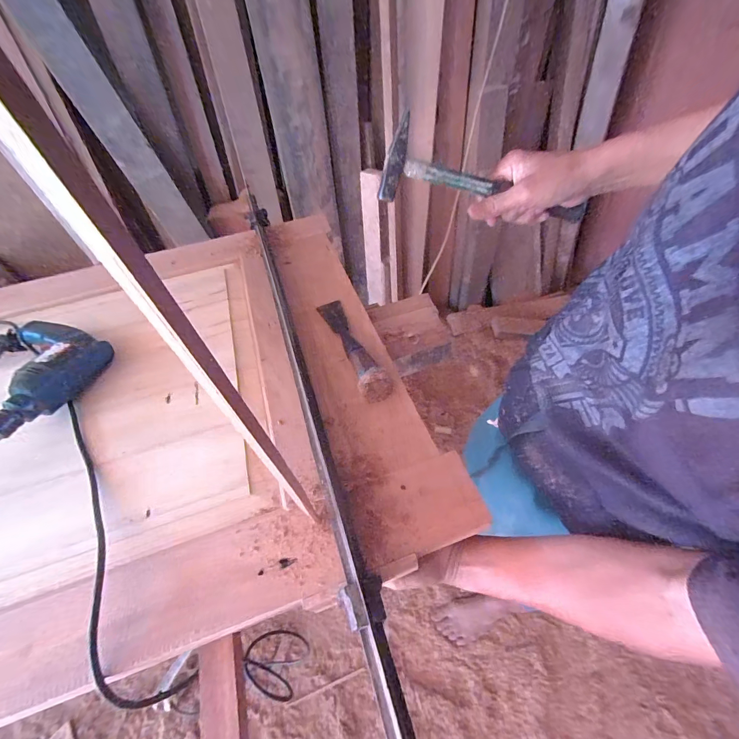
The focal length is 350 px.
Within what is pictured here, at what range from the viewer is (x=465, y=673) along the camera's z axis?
911 millimetres

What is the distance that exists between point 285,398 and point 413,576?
0.291 metres

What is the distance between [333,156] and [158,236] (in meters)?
0.664

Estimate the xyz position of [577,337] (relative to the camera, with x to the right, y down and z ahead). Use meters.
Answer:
(0.185, -0.029, 0.310)

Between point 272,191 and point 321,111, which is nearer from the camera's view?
point 321,111

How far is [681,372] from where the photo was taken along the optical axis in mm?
201

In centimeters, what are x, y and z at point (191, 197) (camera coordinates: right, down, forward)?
(-58.8, -56.7, 115.2)

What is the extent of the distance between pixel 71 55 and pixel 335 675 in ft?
5.590

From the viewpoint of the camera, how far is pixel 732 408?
0.173m

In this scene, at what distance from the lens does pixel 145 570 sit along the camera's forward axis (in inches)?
15.30

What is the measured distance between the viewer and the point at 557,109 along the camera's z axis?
46.75 inches

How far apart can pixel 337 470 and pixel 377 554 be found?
10.5 centimetres

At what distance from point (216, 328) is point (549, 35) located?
1268 millimetres

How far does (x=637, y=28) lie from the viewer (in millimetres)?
1059

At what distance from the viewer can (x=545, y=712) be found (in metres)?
0.849

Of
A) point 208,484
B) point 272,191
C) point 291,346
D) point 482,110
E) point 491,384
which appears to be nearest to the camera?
point 208,484

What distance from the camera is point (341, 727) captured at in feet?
2.816

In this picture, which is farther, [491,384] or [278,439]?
[491,384]

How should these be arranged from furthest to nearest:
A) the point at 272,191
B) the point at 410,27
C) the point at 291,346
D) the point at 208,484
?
1. the point at 272,191
2. the point at 410,27
3. the point at 291,346
4. the point at 208,484

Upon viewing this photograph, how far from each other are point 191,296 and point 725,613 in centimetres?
81.9

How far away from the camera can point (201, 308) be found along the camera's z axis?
2.222ft

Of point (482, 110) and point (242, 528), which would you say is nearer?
point (242, 528)

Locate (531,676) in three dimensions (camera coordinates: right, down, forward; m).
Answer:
(0.414, 0.781, 0.888)
